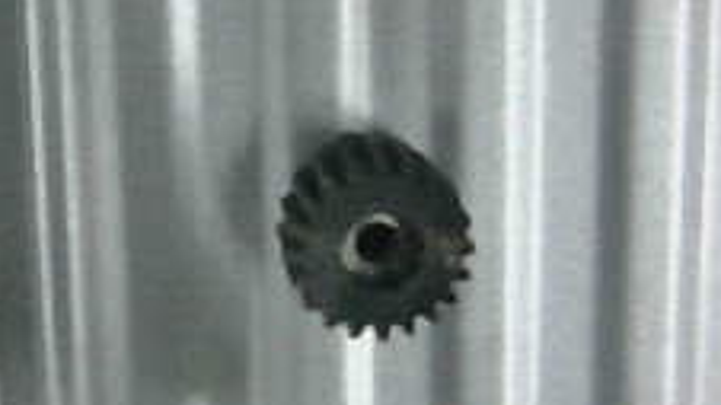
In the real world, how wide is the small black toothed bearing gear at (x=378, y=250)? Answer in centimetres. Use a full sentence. For the small black toothed bearing gear at (x=378, y=250), the width is 2.2 cm.
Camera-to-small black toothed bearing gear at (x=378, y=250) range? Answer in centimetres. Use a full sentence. The distance from the camera to the small black toothed bearing gear at (x=378, y=250) is 17.2 cm.
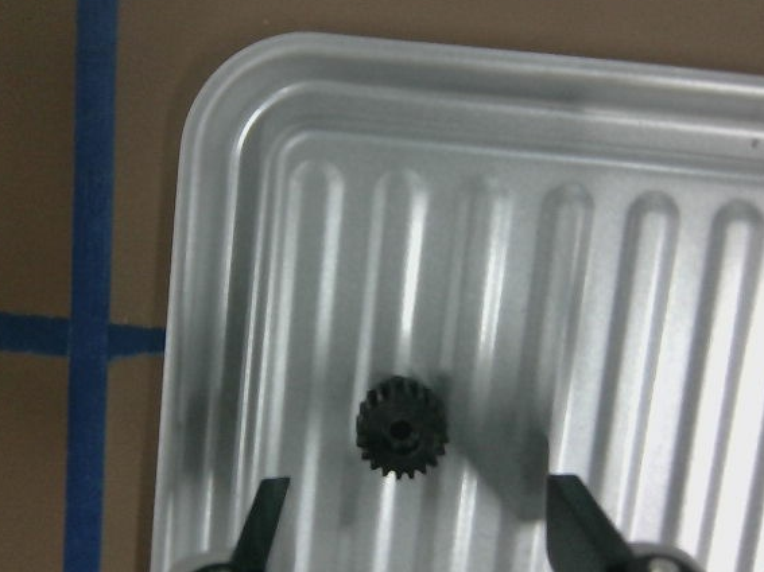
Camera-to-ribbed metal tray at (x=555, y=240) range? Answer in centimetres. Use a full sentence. The distance from the camera to the ribbed metal tray at (x=555, y=240) is 15.1 cm.
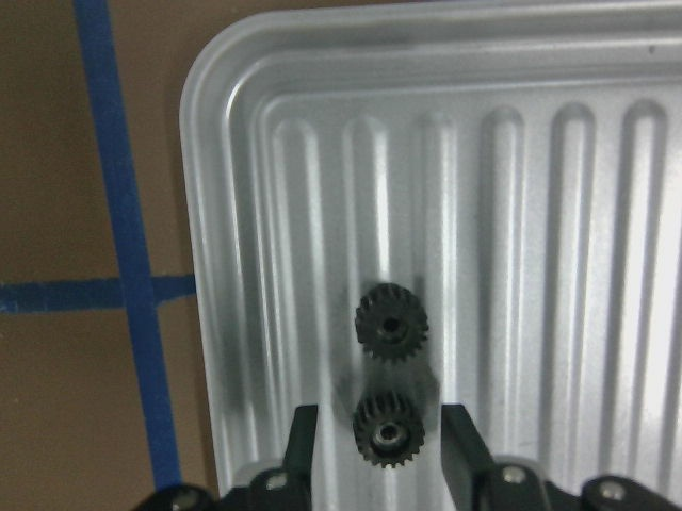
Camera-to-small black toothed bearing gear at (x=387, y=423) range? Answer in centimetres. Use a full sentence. The distance from the camera to the small black toothed bearing gear at (x=387, y=423) is 15.5 cm.
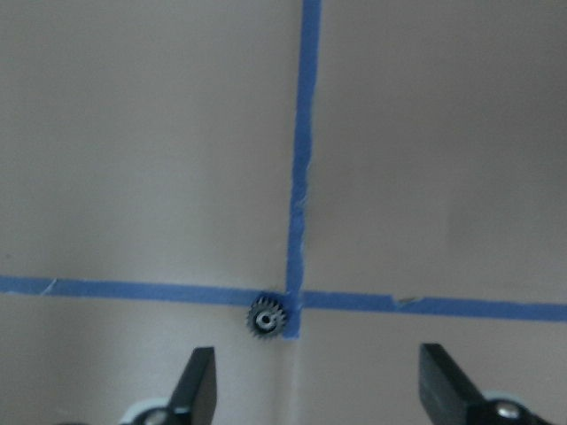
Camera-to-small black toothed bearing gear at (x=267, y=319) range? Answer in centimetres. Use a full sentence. The distance from the camera to the small black toothed bearing gear at (x=267, y=319) is 23.8 cm.
